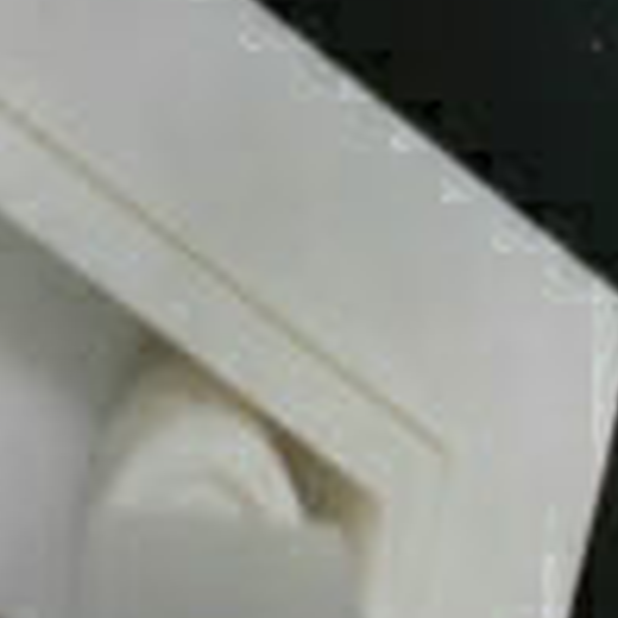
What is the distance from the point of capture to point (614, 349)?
0.14 meters

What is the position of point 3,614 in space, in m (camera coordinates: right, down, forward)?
(-0.047, 0.027, 0.152)

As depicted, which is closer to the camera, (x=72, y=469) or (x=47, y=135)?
(x=47, y=135)

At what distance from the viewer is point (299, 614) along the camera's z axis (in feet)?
0.31

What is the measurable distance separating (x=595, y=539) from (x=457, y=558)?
0.04 meters

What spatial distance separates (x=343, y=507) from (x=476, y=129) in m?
0.05

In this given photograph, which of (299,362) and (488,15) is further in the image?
(488,15)

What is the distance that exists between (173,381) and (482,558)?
0.04 m

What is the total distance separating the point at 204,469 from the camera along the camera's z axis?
5.15 inches

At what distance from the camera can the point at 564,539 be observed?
140 millimetres

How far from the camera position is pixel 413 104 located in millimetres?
161

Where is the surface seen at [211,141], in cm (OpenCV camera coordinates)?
(-1.2, -1.2, 12.6)

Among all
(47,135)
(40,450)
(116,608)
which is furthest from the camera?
(40,450)

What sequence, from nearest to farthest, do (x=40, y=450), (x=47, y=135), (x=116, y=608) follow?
(x=116, y=608)
(x=47, y=135)
(x=40, y=450)

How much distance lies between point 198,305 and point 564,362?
4.9 centimetres

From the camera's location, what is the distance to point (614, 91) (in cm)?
16.7

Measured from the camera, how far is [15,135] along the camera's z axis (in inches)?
4.77

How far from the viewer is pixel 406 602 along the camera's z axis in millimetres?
136

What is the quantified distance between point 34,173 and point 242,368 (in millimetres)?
30

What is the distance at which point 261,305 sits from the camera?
0.424ft

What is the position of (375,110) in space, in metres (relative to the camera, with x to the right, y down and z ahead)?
(0.009, -0.015, 0.130)

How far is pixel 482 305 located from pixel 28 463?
6.9 cm
